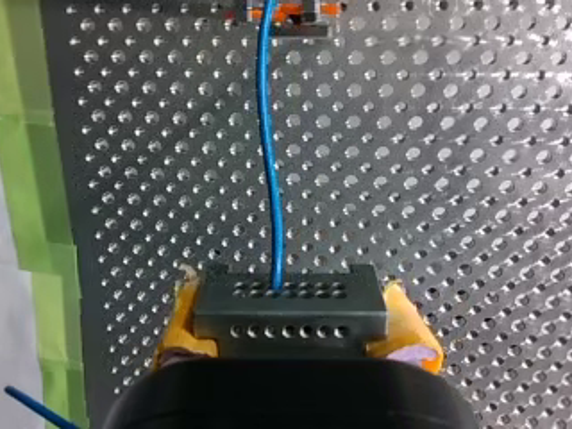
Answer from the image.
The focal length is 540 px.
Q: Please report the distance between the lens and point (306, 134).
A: It's roughly 0.364 metres from the lens.
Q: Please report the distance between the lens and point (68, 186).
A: It's roughly 0.405 metres from the lens.
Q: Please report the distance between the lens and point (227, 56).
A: It's roughly 0.358 metres from the lens.
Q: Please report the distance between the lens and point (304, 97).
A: It's roughly 0.358 metres from the lens.
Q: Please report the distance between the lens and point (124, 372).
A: It's roughly 0.449 metres from the lens.
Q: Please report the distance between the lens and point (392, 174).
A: It's roughly 0.364 metres from the lens.
